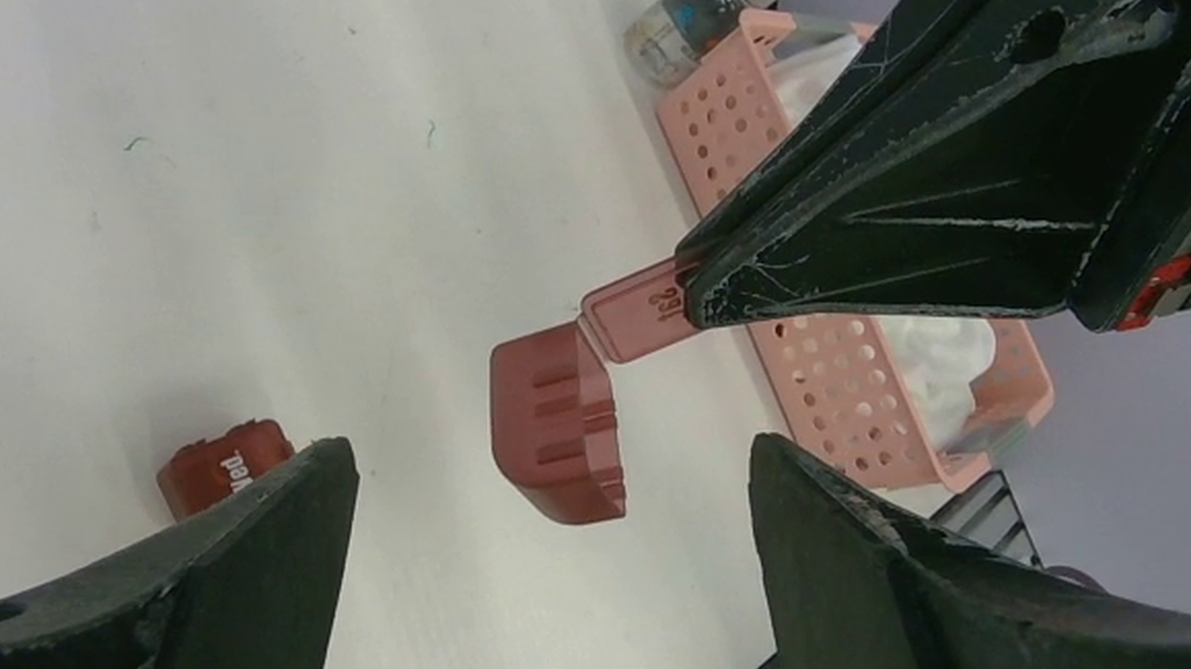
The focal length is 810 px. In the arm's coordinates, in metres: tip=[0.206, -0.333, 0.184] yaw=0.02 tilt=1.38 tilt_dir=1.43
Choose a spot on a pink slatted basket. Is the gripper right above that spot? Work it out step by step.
Pink slatted basket: at (840, 388)
Spot straight below the gripper: (517, 467)
Error right in the image ≈ 0.305 m
Error up in the image ≈ 0.132 m
Image right, in the arm's axes = (cos(yaw), sin(yaw)) = (cos(0.02), sin(0.02)) = (1.000, 0.020)
Image up, in the arm's axes = (-sin(yaw), cos(yaw)) = (-0.020, 1.000)
Move = error right · image right + error up · image up = 0.305 · (1.000, 0.020) + 0.132 · (-0.020, 1.000) = (0.302, 0.138) m
New position = tip + move = (0.206, -0.333) + (0.302, 0.138) = (0.508, -0.195) m
Length of the move = √(0.302² + 0.138²) = 0.332 m
Lined up (within 0.02 m)? 0.332 ≥ 0.02, so no
